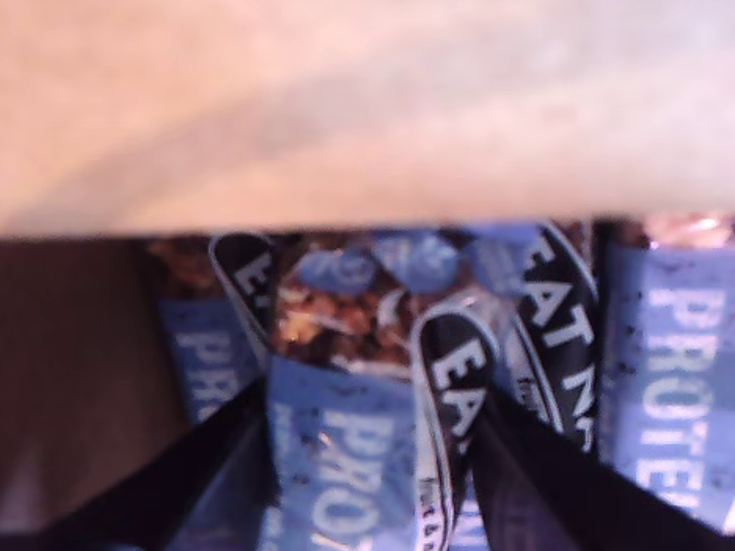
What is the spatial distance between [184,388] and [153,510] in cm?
6.1

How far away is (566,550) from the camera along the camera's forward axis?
0.279ft

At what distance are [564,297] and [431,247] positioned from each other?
31 mm

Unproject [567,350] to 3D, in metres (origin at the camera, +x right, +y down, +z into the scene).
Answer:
(0.035, 0.013, 0.126)

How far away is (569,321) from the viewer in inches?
4.88

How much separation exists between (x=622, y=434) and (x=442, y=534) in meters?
0.039

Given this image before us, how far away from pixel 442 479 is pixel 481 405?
0.013 metres

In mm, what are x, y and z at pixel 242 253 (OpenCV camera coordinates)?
(-23, -4, 130)

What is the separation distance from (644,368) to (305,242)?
0.209 feet

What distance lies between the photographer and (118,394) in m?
0.127

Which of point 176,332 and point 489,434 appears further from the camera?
point 176,332

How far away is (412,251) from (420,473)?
35mm

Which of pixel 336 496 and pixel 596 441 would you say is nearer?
pixel 336 496

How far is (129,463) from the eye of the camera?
130 millimetres

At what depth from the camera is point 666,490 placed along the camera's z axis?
135 millimetres

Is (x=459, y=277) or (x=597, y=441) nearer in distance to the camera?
(x=459, y=277)

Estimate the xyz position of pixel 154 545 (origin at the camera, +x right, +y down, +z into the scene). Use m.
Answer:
(-0.023, 0.029, 0.078)

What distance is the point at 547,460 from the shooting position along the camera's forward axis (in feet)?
0.321

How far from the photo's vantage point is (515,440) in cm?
10.4

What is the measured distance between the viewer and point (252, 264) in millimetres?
131

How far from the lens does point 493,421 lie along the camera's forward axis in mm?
111
